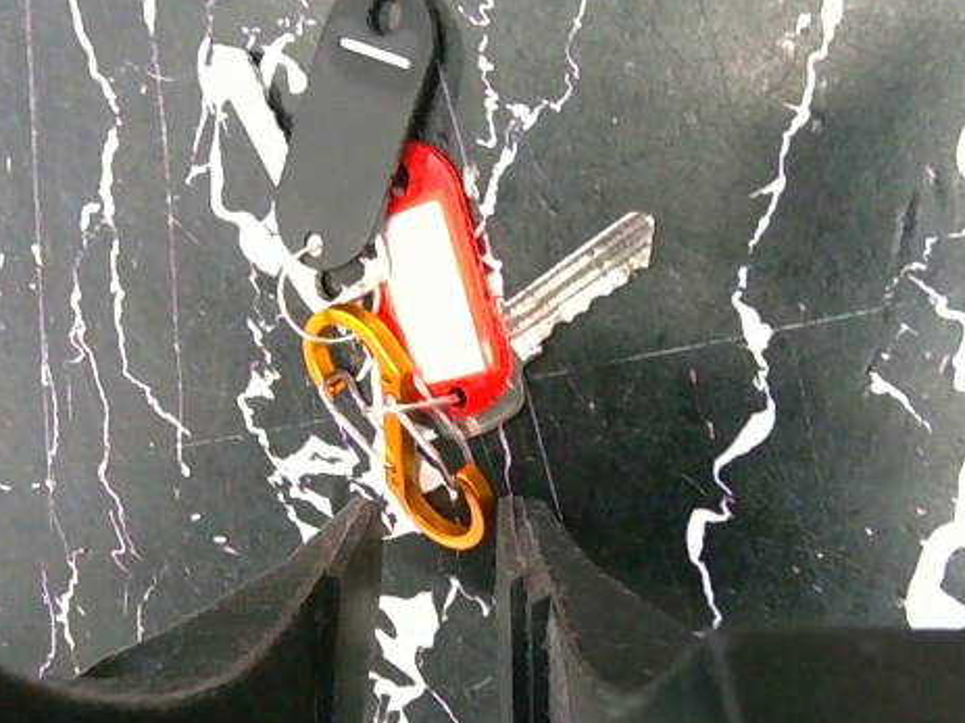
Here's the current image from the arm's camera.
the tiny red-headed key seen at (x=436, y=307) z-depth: 14 centimeters
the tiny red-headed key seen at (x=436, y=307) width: 2 centimeters
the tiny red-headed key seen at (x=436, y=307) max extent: 4 centimeters
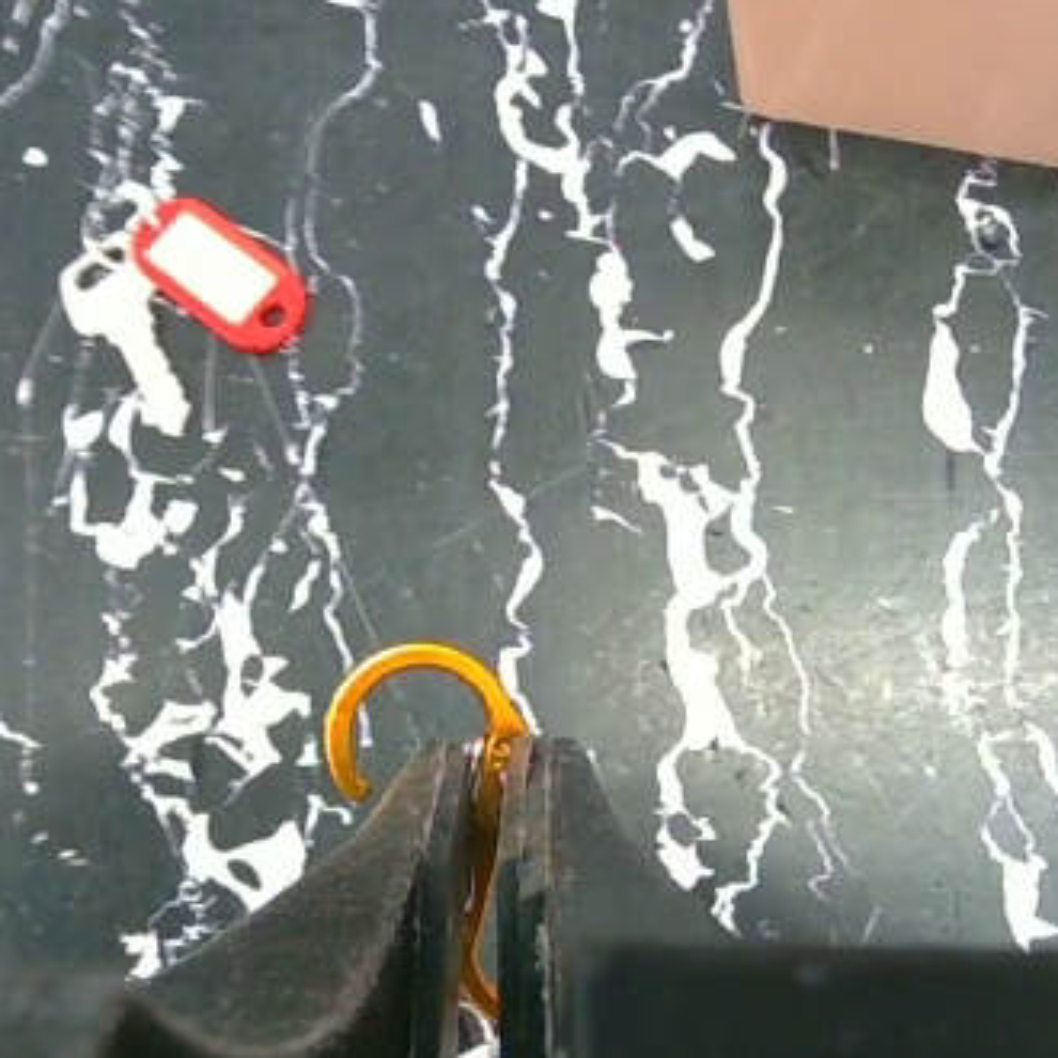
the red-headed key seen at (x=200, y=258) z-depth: 29 centimeters
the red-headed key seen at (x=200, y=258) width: 2 centimeters
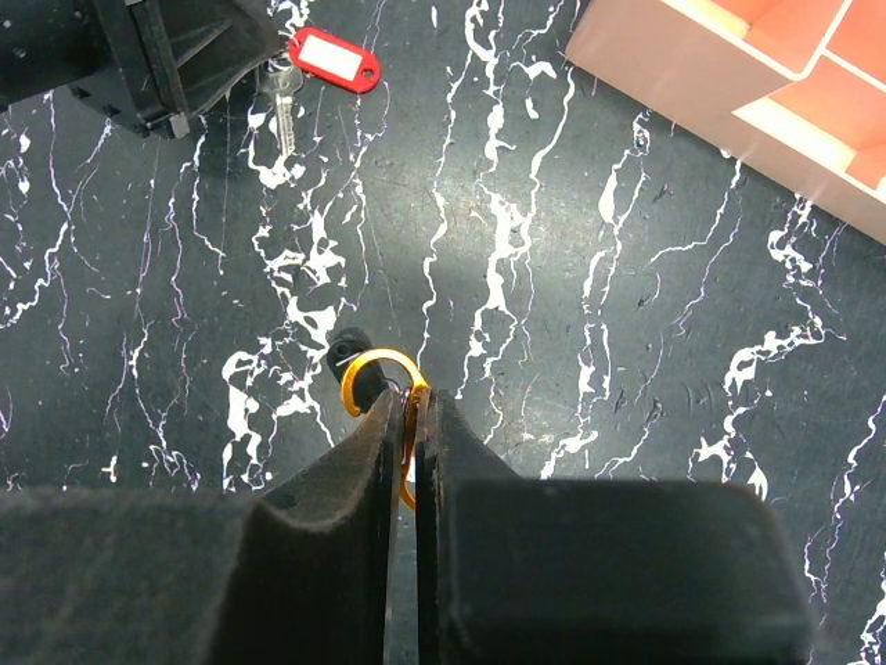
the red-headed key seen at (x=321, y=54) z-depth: 28 centimeters
